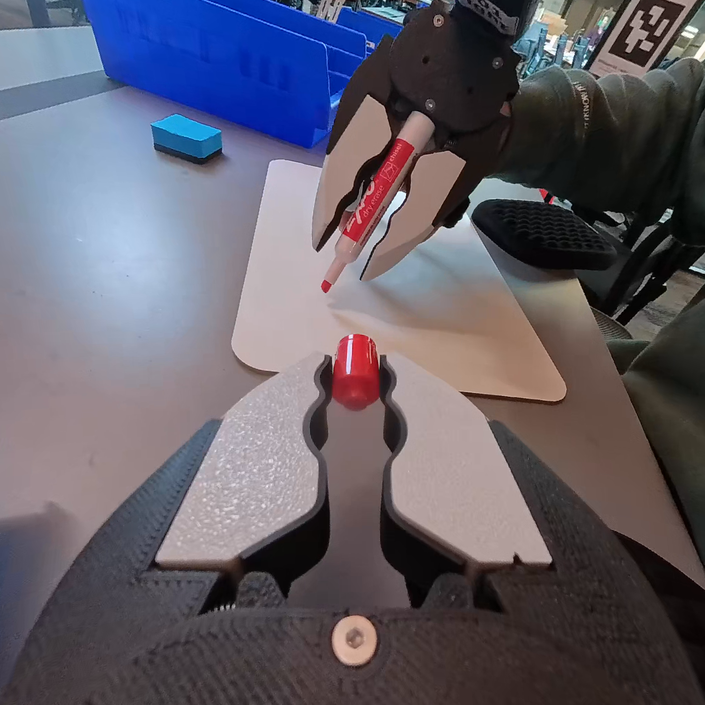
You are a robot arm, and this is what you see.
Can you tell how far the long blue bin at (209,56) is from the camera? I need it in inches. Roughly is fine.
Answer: 18in
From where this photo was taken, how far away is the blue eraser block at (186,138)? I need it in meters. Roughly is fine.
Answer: 0.37m
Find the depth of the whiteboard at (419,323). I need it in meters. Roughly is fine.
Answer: 0.28m
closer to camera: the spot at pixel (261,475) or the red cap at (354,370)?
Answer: The spot at pixel (261,475)
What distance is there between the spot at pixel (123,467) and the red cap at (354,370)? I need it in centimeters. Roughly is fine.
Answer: 11cm
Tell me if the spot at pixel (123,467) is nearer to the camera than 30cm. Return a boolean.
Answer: True
